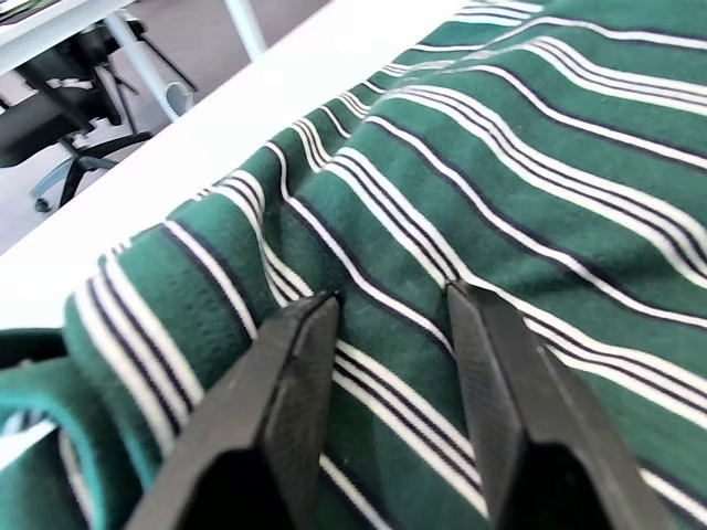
As the crow flies, the spot at pixel (587,154) to the striped cloth at (519,165) is 2 centimeters.
Out of the spot at pixel (155,359) and the striped cloth at (519,165), the one further from the camera is the striped cloth at (519,165).
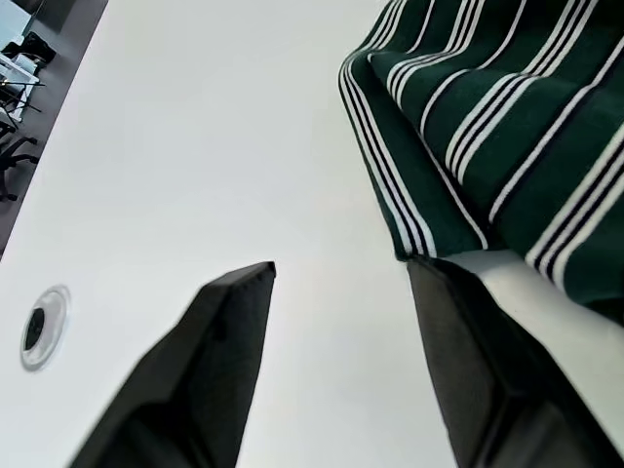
As the crow flies, the striped hem at (409,209) to the spot at pixel (527,136) is 5 centimeters.
Out of the spot at pixel (190,232) and the striped hem at (409,209), the one further from the camera is the spot at pixel (190,232).
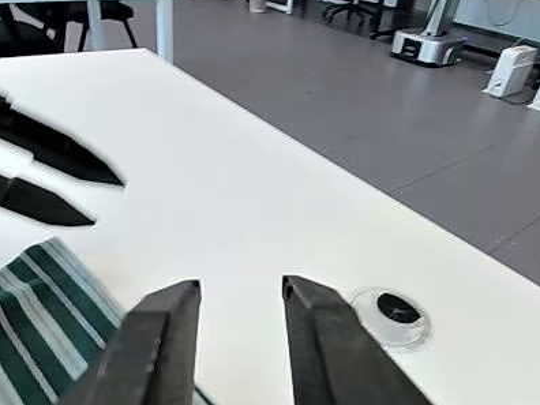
As the crow flies, the spot at pixel (349,330) to the hem at (29,257) is 31 centimeters.
Out of the spot at pixel (308,293) and the spot at pixel (497,297), the one further from the camera is the spot at pixel (497,297).
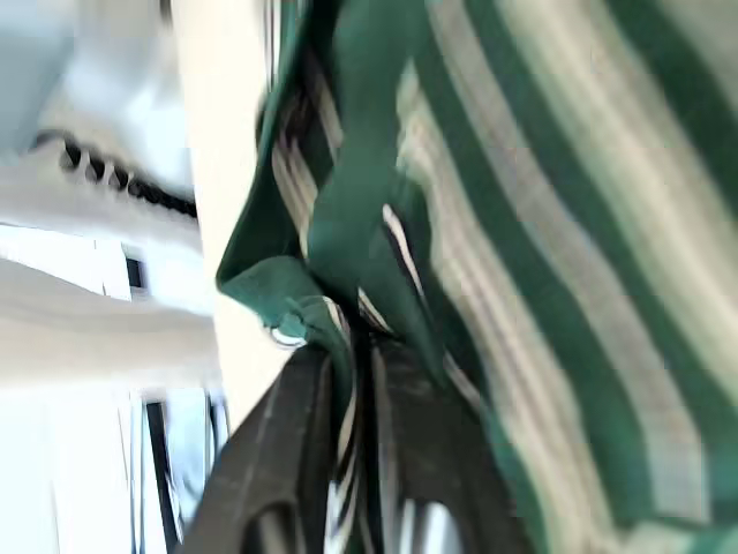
As the crow flies, the spot at pixel (722,57) to the spot at pixel (631,364) is 7 centimeters.
